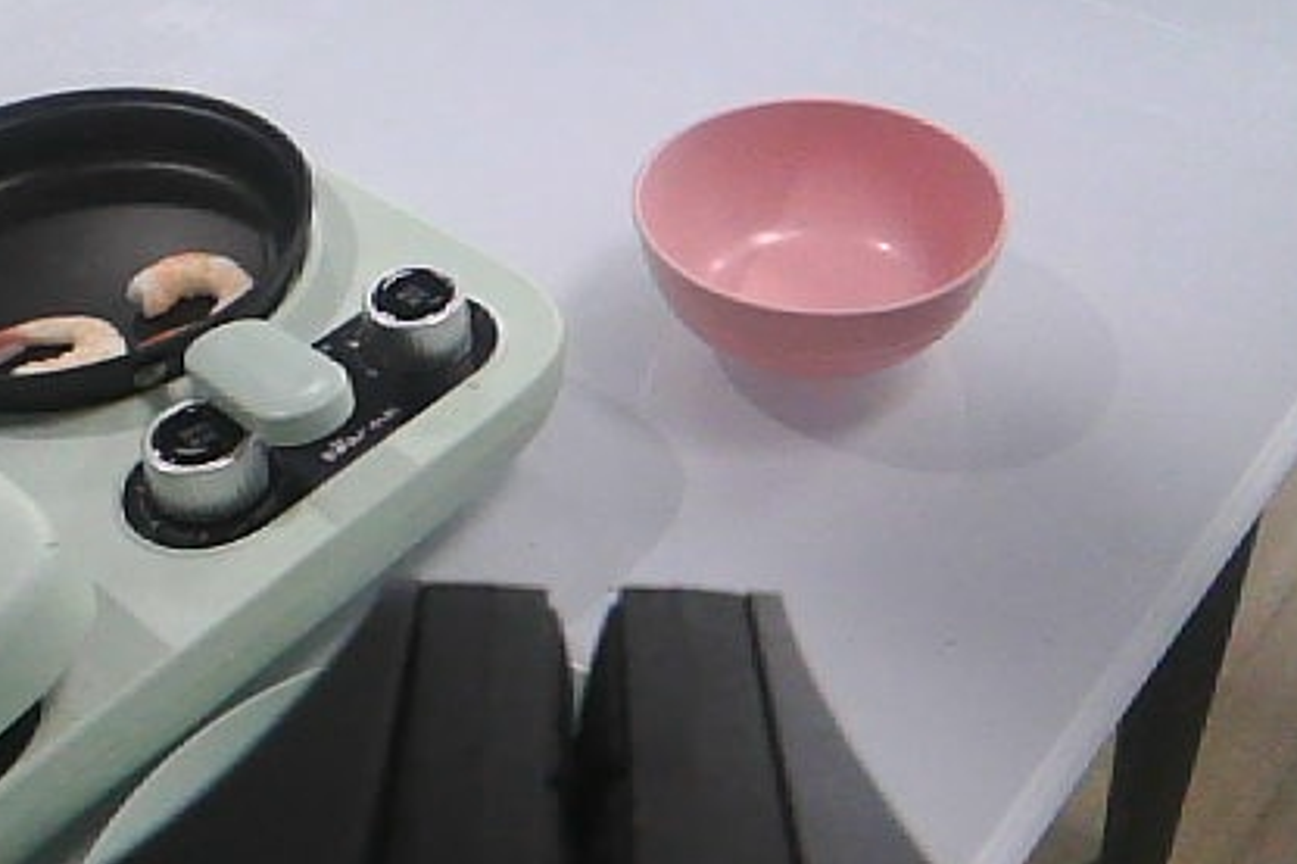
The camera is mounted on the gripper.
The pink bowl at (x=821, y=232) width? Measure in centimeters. Approximately 12.9 cm
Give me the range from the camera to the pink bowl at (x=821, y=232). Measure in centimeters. Approximately 60.7 cm
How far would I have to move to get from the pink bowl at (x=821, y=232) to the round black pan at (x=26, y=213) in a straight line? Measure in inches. Approximately 12.0 in
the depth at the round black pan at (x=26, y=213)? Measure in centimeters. Approximately 57.5 cm
